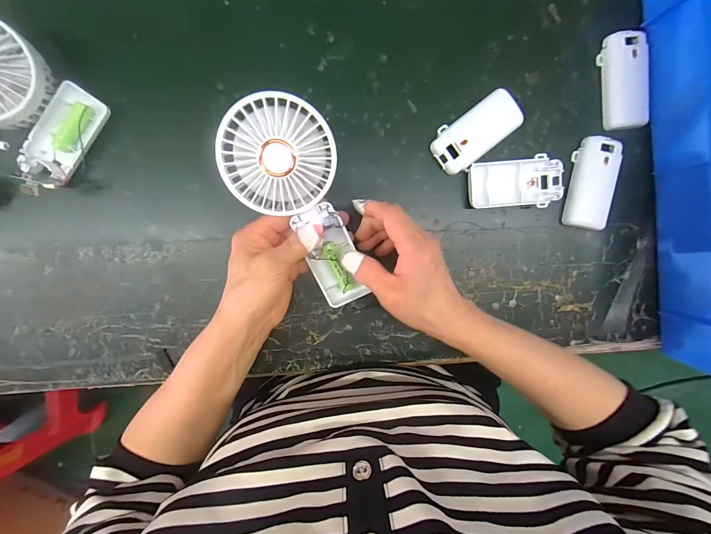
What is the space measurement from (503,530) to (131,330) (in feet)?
1.182

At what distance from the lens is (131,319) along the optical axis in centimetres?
33.1

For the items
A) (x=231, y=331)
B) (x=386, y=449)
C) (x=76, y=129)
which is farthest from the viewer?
(x=76, y=129)

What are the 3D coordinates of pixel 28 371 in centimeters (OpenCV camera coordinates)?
(-33.8, 10.8, 33.2)

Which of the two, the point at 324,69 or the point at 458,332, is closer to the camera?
the point at 458,332

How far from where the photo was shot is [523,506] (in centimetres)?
19.3

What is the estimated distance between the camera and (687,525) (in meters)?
0.195

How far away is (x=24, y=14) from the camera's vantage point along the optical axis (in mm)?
307

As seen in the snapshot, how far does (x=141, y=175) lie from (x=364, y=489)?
338 millimetres

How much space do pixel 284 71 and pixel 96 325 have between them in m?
0.320

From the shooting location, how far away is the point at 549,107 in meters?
0.339

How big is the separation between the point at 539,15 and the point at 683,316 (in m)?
0.339

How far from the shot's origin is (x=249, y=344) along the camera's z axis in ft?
0.900

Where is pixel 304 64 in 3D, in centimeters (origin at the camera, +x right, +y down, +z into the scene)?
(-5.0, -19.9, 31.8)

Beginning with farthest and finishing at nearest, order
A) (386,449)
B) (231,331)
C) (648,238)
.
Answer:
(648,238) > (231,331) > (386,449)

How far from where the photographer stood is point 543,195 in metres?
0.332

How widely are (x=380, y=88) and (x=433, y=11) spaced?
0.090m

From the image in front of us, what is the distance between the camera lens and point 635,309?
35.2 centimetres

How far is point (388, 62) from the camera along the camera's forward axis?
1.055 ft

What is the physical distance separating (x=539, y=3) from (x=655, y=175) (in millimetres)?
216

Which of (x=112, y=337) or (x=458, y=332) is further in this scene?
(x=112, y=337)

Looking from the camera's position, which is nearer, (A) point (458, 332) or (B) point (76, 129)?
(A) point (458, 332)

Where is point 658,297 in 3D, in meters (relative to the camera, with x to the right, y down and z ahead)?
(0.335, 0.034, 0.354)
